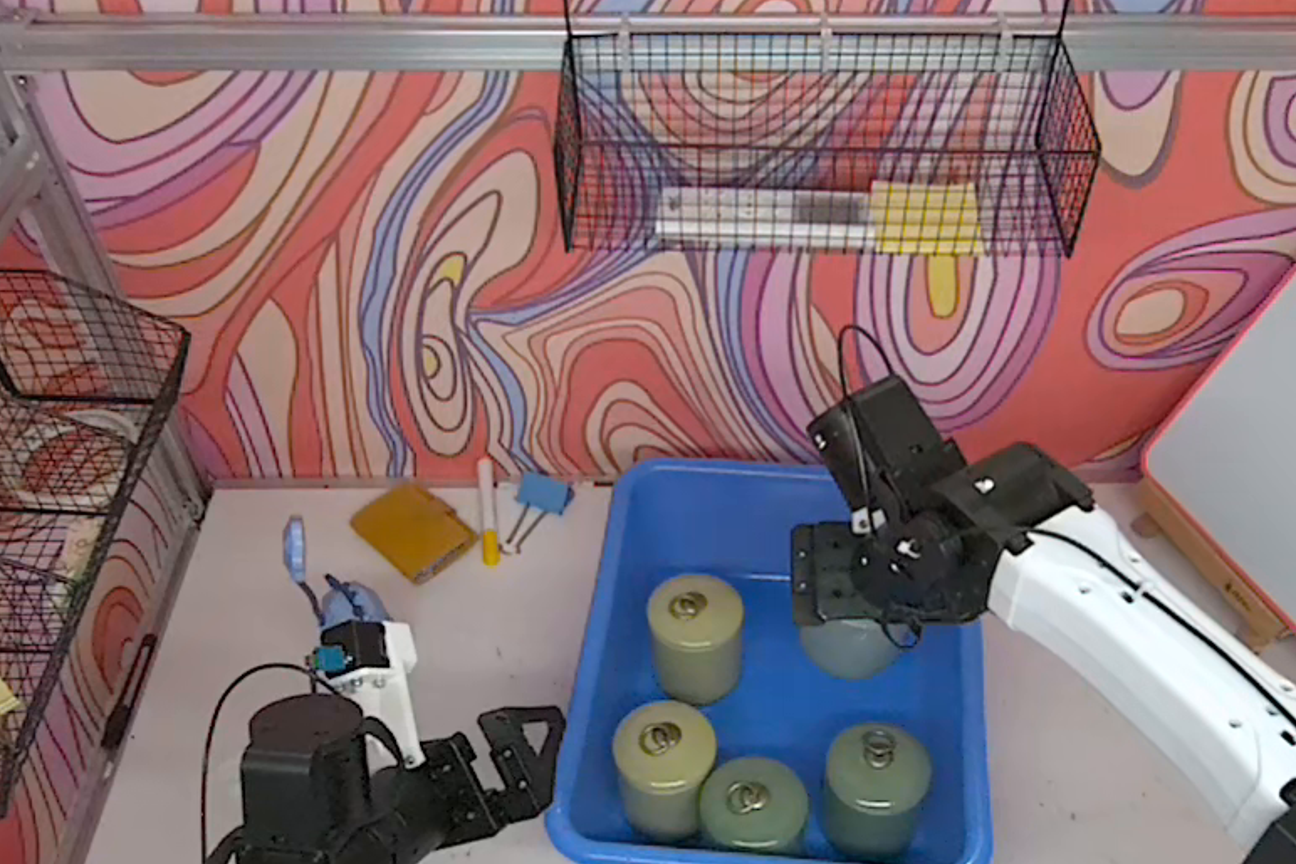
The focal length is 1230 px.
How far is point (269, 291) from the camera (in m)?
1.094
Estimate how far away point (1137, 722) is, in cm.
59.1
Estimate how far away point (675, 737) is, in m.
0.924
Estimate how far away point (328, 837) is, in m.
0.624
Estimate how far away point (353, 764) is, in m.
0.627
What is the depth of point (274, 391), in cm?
117.5
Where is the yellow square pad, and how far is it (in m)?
(412, 527), 1.180 m
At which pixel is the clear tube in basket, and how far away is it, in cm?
(810, 215), 82.8 cm
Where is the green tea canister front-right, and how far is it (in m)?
(878, 772), 0.914 m
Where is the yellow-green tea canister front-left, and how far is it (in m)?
(662, 749), 0.918 m
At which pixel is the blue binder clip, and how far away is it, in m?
(538, 495), 1.209 m
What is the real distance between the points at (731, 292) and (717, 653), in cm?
33.5
